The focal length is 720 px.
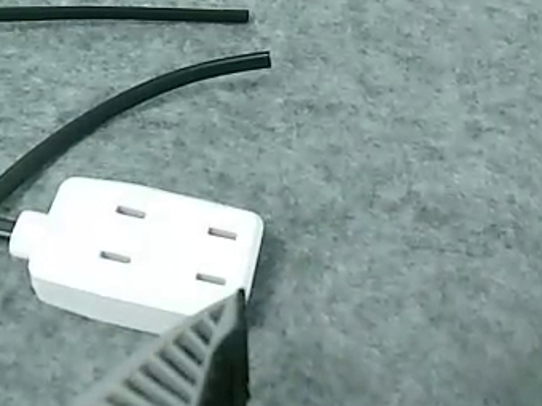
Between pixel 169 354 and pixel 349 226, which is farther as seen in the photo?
pixel 349 226

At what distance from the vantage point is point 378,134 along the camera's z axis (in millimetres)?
218

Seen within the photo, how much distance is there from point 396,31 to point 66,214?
0.13 metres

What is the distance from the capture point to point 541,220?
208 mm

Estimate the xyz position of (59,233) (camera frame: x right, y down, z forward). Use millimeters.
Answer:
(-47, 7, 167)

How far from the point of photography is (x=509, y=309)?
0.626ft

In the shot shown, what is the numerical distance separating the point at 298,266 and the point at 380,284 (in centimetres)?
2.2

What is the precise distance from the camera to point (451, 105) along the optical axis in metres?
0.23

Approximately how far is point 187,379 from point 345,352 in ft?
0.28

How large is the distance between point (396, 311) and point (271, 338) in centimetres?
3.4

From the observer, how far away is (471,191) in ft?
0.69

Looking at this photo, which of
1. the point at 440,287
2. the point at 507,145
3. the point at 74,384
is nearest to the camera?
the point at 74,384

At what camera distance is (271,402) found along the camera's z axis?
171 mm

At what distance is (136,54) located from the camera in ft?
0.74

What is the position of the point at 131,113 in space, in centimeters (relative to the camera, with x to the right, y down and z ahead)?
(-4.0, -2.6, 21.1)

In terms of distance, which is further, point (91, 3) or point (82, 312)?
point (91, 3)

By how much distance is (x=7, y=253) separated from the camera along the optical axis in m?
0.18

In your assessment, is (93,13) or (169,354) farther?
(93,13)

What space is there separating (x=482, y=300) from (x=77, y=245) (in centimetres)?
10.5

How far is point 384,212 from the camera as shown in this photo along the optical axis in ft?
0.67

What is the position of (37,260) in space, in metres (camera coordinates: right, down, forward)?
(-0.052, 0.013, 0.164)

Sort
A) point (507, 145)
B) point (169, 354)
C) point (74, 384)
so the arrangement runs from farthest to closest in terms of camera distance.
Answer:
point (507, 145)
point (74, 384)
point (169, 354)

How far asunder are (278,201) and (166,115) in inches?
1.68
